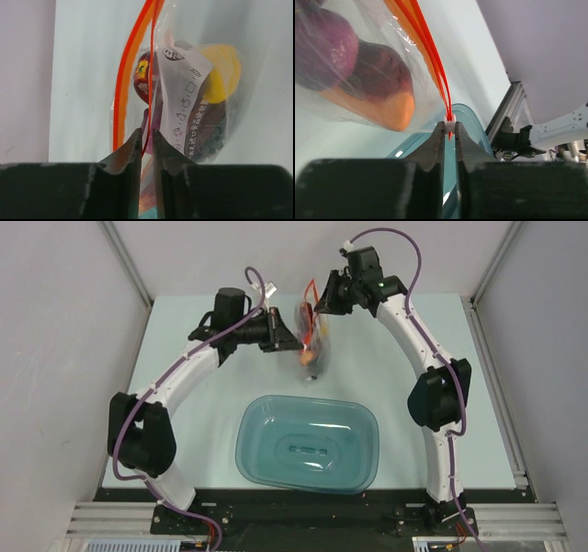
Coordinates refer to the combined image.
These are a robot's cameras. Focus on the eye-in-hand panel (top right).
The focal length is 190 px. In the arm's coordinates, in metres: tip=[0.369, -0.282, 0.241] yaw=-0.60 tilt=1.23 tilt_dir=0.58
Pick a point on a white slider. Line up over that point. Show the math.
White slider: pixel (449, 124)
Where the gripper would land: (450, 126)
Offset right in the image ≈ -0.005 m
Offset up in the image ≈ 0.002 m
Image right, in the arm's axes = (cos(yaw), sin(yaw)) = (cos(-0.60), sin(-0.60)) = (0.825, -0.565)
Image up, in the arm's axes = (-sin(yaw), cos(yaw)) = (0.565, 0.825)
Move = offset right · image right + offset up · image up = -0.005 · (0.825, -0.565) + 0.002 · (0.565, 0.825) = (-0.003, 0.004) m
New position = tip + move = (0.369, -0.282) + (-0.003, 0.004) = (0.366, -0.278) m
Length of the move = √((-0.003)² + 0.004²) = 0.005 m
Lined up already (within 0.02 m)? 0.005 < 0.02, so yes
